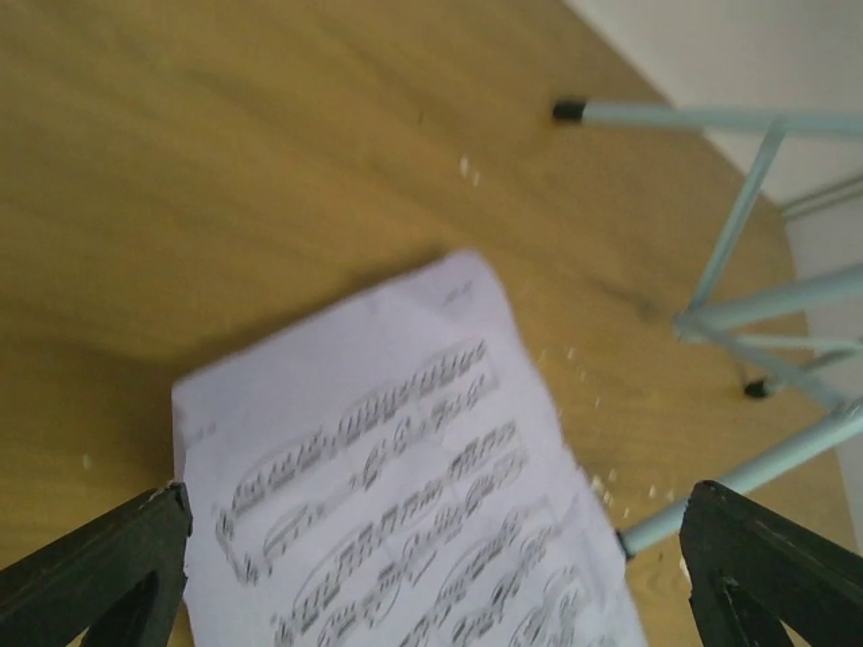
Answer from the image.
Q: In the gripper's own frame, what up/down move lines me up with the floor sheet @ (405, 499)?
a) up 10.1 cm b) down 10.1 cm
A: b
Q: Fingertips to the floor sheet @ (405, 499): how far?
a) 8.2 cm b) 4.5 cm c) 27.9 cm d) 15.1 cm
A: d
